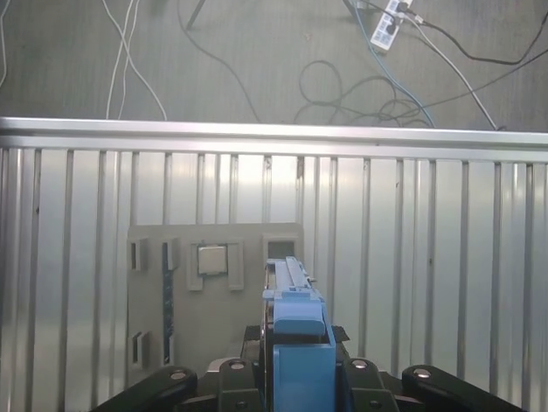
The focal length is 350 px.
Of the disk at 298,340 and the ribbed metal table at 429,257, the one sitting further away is the ribbed metal table.
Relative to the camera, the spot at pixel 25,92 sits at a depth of 127cm.
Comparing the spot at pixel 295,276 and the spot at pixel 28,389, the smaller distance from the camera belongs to the spot at pixel 295,276.
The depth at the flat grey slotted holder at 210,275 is 40cm.
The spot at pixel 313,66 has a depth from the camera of 127cm.
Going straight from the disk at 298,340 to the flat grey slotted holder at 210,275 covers 29cm.
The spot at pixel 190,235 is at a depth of 40cm.
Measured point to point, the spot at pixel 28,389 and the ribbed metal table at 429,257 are 51cm apart.
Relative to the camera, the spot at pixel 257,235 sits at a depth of 41cm.
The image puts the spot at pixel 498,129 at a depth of 129cm.
